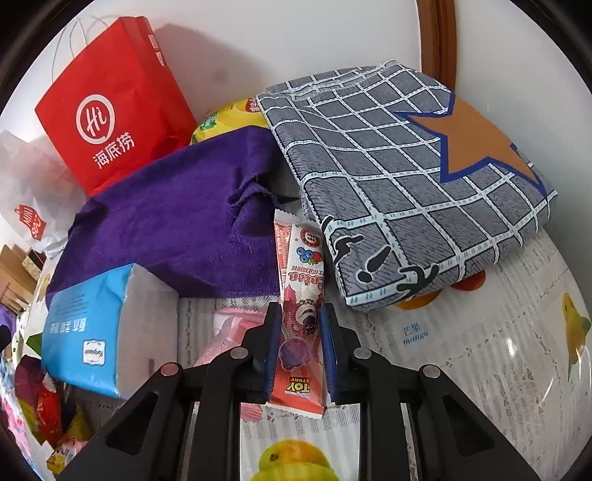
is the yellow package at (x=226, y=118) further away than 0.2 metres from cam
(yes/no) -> yes
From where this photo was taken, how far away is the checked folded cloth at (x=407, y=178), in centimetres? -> about 16.0 centimetres
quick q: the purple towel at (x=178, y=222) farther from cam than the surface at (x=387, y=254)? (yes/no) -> yes
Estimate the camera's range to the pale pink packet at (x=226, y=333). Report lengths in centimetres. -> about 12.3 centimetres
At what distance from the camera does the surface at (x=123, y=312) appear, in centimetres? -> about 9.7 centimetres
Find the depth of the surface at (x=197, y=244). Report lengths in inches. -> about 7.3 inches
